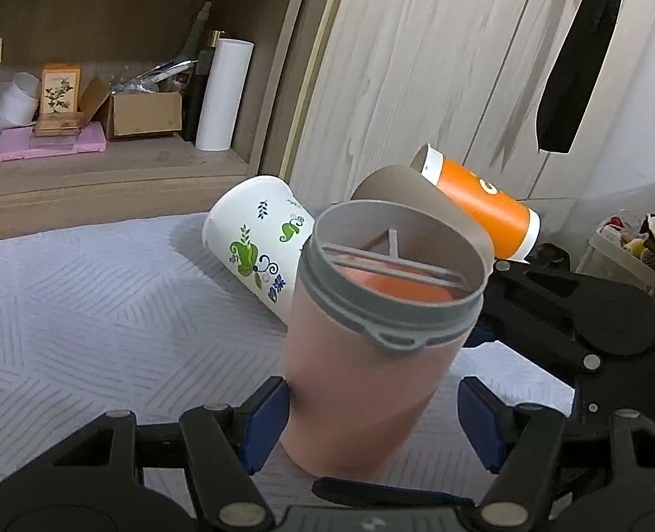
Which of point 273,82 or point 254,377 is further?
point 273,82

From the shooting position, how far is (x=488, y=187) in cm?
41.1

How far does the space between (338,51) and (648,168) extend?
1.14m

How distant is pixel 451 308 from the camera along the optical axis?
12.2cm

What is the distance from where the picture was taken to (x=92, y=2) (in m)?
0.60

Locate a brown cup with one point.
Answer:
(413, 199)

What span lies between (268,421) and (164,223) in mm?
247

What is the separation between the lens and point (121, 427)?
0.292 feet

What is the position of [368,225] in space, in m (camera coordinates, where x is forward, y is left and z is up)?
(0.160, -0.015, 0.015)

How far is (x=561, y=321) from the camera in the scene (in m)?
0.17

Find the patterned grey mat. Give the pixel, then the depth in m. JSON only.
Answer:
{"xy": [66, 342], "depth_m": 0.209}

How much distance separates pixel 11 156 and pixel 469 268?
0.64 m

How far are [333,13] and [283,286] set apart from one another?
0.45 m

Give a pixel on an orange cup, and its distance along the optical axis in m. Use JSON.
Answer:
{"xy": [478, 202], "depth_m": 0.399}

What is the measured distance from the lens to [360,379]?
0.437ft

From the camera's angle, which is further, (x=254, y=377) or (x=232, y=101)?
(x=232, y=101)

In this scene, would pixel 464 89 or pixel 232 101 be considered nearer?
pixel 232 101

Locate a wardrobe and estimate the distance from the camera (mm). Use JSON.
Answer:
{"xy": [454, 43], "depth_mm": 652}

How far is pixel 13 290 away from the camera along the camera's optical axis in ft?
0.73

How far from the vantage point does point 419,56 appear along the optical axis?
2.085 feet

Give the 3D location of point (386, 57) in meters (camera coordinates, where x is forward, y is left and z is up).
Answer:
(0.608, -0.081, 0.310)
